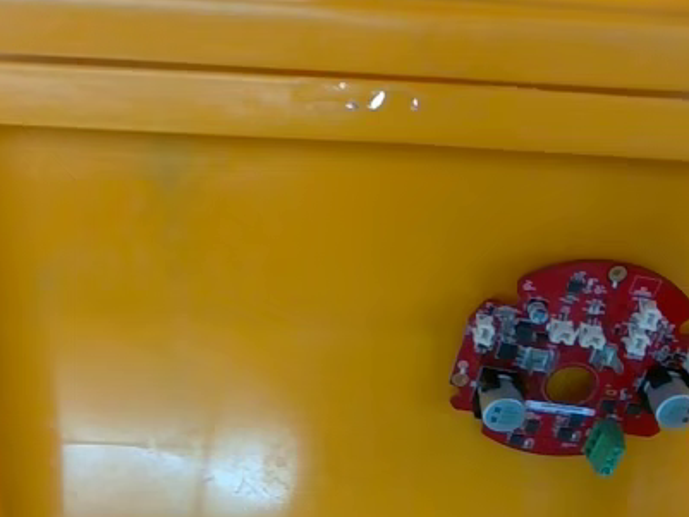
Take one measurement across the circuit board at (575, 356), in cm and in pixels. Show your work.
True span ≈ 8.5 cm
Opposite edges: (455, 388), (680, 330)
Span in pixels = √((680 − 455)² + (388 − 330)²) = 232 px
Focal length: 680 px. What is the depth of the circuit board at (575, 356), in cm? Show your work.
Distance = focal length × true span / span in pixels = 680 × 8.5 / 232 = 24.9 cm
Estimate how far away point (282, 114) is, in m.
0.164
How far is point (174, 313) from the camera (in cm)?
25.0
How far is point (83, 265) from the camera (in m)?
0.243
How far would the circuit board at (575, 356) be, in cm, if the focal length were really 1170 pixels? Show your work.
Distance = focal length × true span / span in pixels = 1170 × 8.5 / 232 = 42.9 cm
